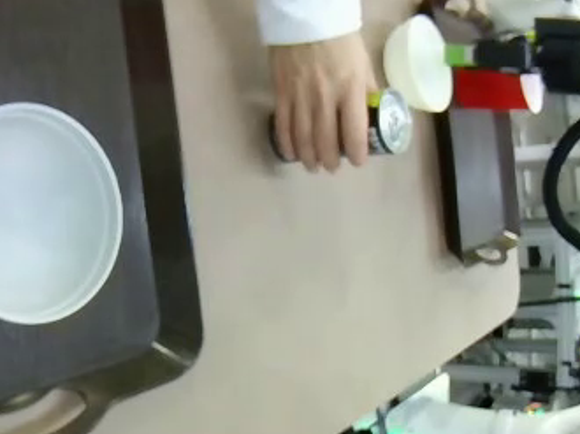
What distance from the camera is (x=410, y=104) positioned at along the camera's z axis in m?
0.729

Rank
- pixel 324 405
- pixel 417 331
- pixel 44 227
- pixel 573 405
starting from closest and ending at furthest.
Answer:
pixel 44 227 < pixel 324 405 < pixel 417 331 < pixel 573 405

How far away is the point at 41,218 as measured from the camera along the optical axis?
362mm

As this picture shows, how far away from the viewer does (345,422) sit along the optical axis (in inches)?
24.69

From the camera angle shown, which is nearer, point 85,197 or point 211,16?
point 85,197

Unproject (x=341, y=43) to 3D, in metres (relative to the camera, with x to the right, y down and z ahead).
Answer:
(0.042, -0.136, 0.487)

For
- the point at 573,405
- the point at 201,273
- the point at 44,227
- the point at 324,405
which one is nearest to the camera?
the point at 44,227

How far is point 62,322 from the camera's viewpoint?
39.5cm

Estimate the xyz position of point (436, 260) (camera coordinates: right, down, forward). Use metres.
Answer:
(0.186, 0.052, 0.793)

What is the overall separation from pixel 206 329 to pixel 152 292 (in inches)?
2.48

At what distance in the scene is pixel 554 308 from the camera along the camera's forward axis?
173.3 centimetres

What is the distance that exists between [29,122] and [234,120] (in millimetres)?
224

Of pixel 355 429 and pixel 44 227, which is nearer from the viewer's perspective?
pixel 44 227

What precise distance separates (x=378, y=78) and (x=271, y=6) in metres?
0.261

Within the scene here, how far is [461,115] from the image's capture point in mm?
851

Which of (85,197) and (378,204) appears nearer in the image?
(85,197)

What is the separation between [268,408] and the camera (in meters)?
0.544

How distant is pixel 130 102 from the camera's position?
0.448 meters

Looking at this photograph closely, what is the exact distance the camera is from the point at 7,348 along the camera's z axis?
1.180ft

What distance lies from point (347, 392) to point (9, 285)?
394mm

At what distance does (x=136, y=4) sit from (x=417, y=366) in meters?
0.520

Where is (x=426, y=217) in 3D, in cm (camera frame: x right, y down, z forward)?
(16.8, -0.3, 77.8)

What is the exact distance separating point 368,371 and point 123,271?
1.077 feet
